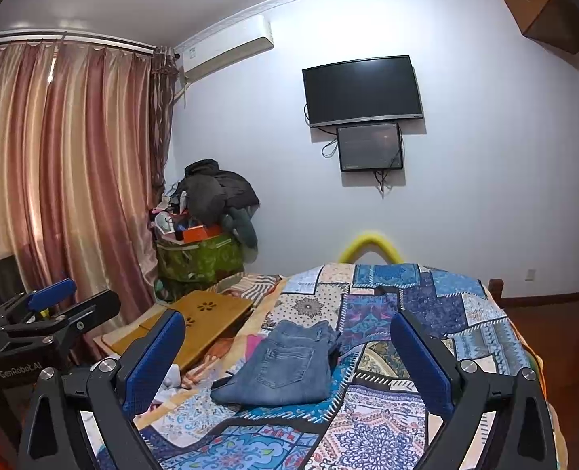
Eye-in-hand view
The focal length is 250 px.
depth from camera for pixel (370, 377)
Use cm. 43.3
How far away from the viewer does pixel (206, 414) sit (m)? 0.406
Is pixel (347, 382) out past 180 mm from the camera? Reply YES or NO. YES
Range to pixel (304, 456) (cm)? 23.1
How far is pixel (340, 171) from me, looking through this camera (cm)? 160.2
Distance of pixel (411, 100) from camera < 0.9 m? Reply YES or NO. NO
